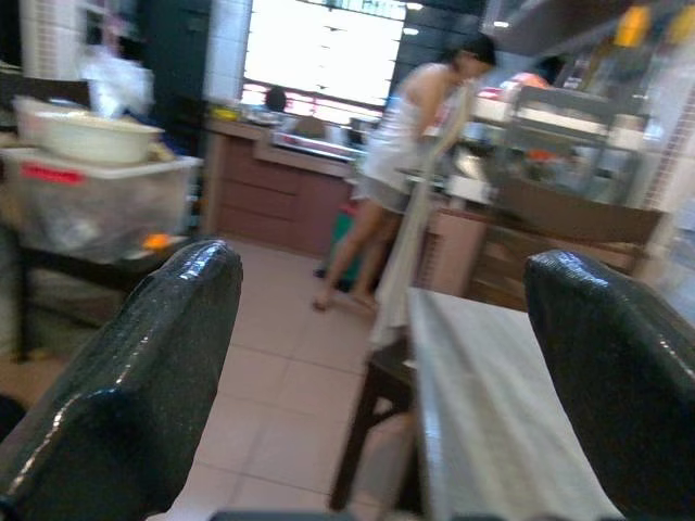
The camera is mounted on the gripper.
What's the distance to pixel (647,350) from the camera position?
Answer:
2.5 in.
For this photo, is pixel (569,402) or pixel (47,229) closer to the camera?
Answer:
Pixel (569,402).
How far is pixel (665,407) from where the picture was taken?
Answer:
2.4 in.
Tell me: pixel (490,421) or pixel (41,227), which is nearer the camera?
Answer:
Pixel (490,421).
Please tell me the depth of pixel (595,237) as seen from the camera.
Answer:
36.8 in.
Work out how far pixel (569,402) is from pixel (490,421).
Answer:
8.3 in.
